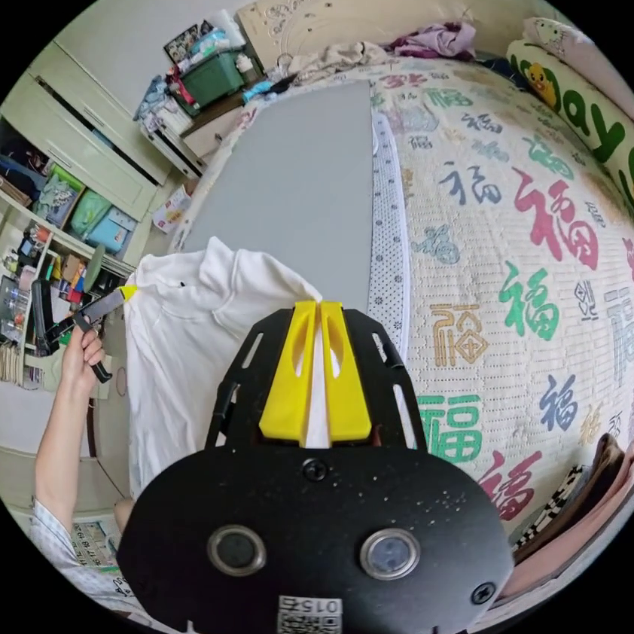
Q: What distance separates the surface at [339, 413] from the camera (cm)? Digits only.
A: 6.5
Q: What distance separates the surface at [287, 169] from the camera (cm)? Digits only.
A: 49.7
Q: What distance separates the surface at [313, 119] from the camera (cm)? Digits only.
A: 54.9
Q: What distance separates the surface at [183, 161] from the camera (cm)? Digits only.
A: 137.1
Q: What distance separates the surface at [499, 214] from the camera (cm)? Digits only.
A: 28.8
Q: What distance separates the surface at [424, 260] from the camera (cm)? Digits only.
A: 32.8
